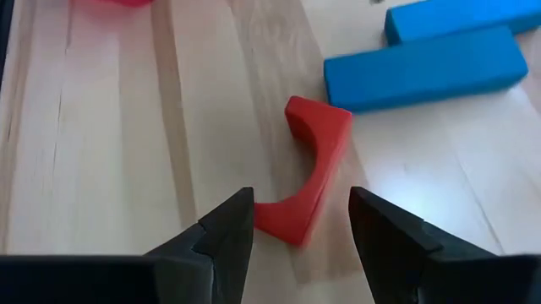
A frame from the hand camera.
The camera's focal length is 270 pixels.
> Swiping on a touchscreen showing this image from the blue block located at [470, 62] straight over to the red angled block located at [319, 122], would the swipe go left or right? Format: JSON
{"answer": "left"}
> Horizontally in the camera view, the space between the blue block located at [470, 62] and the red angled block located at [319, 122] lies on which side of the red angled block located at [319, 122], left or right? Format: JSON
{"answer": "right"}
